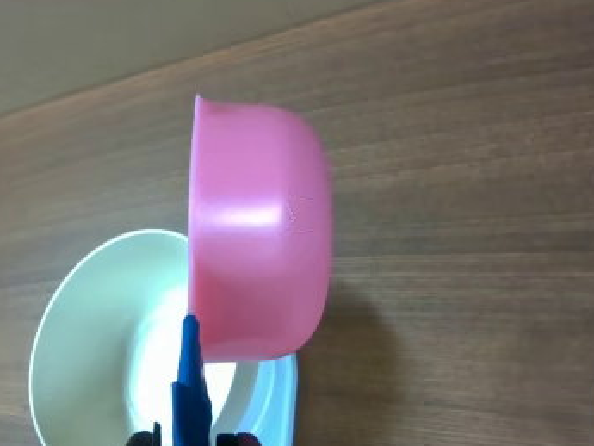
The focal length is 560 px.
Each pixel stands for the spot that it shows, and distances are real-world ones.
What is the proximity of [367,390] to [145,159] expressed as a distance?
0.32 m

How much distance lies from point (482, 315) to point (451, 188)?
0.09 metres

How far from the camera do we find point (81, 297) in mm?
389

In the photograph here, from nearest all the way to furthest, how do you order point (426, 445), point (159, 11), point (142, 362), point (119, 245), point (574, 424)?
point (574, 424), point (426, 445), point (119, 245), point (142, 362), point (159, 11)

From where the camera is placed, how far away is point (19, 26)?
549 mm

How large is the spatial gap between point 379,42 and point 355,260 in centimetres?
19.2

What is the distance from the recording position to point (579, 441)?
12.76 inches

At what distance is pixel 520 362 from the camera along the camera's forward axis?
351 millimetres

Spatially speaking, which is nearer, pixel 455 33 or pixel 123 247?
pixel 123 247

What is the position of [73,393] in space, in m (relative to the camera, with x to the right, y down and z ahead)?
(-0.161, 0.123, 0.375)

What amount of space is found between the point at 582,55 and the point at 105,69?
1.467 feet

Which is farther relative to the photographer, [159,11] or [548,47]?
[159,11]

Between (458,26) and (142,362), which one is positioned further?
(458,26)

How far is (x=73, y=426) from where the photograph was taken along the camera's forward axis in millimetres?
359

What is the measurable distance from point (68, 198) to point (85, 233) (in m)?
0.06

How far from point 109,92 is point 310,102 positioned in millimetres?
259

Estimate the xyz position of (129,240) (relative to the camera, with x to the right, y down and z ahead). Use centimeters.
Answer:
(-11.6, 1.2, 37.6)

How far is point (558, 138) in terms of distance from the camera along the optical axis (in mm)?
398

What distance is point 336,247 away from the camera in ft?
1.41

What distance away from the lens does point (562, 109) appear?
405mm

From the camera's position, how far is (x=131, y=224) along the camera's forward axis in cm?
52.2

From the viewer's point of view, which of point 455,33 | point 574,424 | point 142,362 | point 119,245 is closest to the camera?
point 574,424

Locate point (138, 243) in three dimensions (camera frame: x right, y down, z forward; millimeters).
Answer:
(-111, 14, 378)
